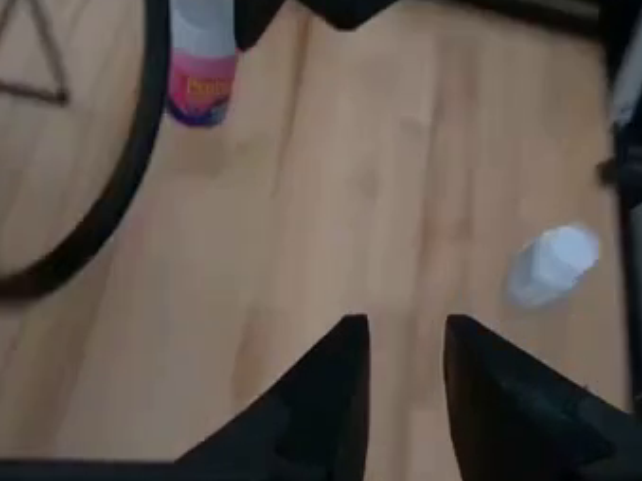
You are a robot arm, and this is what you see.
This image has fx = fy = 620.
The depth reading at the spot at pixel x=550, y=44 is 67 cm.
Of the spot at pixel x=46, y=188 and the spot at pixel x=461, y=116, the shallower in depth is the spot at pixel x=46, y=188.
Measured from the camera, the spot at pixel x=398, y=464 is 47 cm away.
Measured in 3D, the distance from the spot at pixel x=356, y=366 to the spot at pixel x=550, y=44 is 68 cm.
